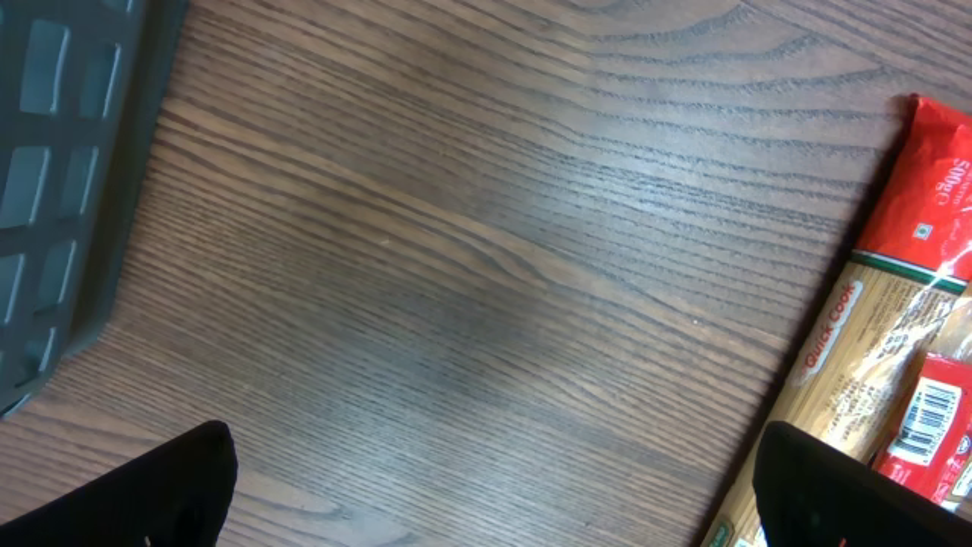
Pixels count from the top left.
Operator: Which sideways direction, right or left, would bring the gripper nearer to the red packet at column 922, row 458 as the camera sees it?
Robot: right
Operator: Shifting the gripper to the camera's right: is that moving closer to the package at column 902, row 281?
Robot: yes
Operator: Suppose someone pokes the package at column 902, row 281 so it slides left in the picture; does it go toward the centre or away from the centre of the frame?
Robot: toward the centre
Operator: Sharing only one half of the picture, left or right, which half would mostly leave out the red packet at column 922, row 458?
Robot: left
